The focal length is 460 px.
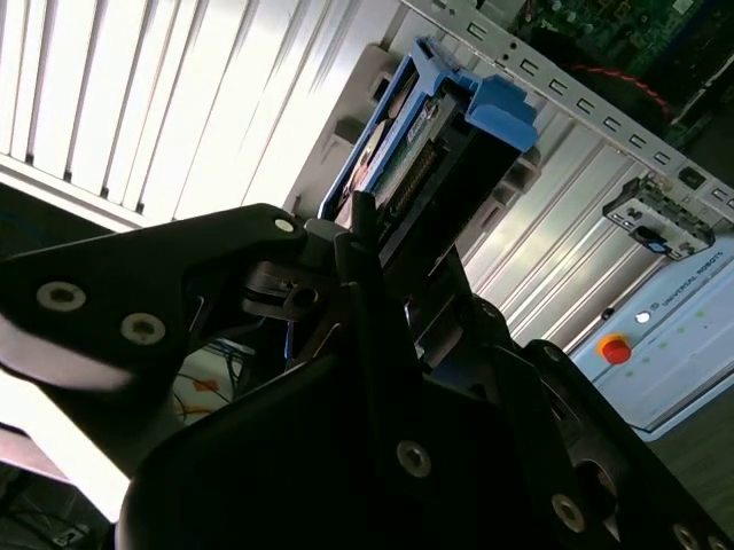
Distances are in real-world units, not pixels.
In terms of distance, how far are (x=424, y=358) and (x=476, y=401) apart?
40 millimetres

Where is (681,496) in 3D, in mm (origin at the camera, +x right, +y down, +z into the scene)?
(65, 46, 92)

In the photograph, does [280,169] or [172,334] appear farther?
[280,169]

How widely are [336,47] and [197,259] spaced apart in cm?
38.7

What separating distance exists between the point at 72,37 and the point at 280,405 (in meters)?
0.491

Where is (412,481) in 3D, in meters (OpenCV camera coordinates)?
(0.007, 0.030, 0.065)

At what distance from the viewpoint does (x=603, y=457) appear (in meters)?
0.100

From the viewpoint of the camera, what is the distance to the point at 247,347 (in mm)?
1417

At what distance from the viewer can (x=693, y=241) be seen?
1.199 feet

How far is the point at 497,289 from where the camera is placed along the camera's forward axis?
0.555 metres

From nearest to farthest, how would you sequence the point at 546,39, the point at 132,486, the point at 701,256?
the point at 132,486 < the point at 546,39 < the point at 701,256

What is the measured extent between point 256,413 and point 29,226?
68.82 inches

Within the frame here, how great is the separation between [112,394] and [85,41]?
47.7 cm

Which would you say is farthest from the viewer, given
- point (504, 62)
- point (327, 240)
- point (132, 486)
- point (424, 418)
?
point (504, 62)

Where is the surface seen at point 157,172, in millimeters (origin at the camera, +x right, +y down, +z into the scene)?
(-225, -108, 487)

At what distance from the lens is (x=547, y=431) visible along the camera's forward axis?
0.279 feet

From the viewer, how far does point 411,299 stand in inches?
5.75

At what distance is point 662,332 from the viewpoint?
1.779 feet

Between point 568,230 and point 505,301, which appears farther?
point 505,301

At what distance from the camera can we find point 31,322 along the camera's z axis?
0.064 meters

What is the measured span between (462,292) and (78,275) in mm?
93

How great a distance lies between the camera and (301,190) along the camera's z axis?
1.595ft

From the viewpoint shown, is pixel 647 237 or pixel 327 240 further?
pixel 647 237
